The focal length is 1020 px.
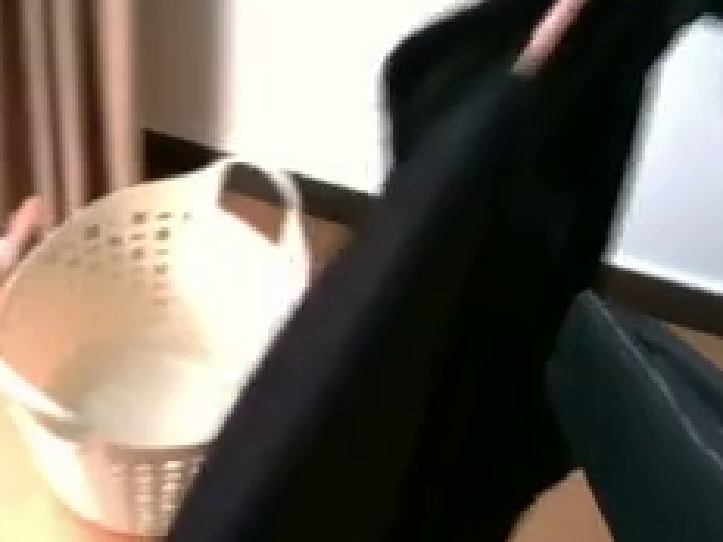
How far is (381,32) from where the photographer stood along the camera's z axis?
136.8 cm

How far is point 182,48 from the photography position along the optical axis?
1449 millimetres

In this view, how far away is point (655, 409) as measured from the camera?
0.151 metres

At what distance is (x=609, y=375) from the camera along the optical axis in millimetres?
159

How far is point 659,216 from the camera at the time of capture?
65.07 inches

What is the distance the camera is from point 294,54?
56.12 inches

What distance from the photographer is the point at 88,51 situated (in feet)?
4.427

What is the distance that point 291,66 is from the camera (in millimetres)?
1444

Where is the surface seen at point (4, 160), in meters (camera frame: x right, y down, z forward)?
(-0.526, -0.170, 1.452)

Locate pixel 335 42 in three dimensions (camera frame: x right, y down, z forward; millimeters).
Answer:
(-43, -300, 1400)

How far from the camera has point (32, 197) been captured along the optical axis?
158.0 cm

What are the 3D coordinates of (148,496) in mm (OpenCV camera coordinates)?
(-268, 287, 1246)
